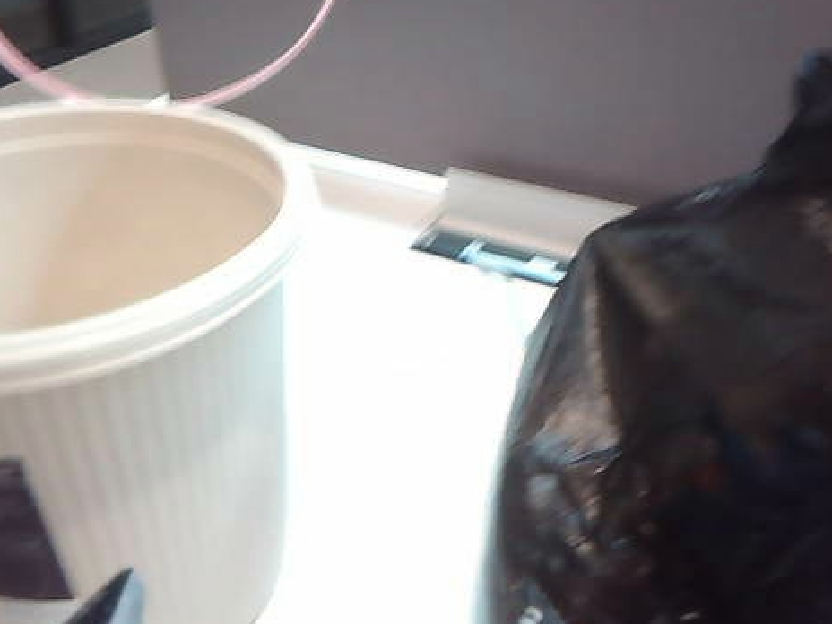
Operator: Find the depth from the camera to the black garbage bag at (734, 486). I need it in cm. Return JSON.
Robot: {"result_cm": 37.9}
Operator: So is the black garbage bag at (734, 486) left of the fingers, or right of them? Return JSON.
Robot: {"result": "right"}
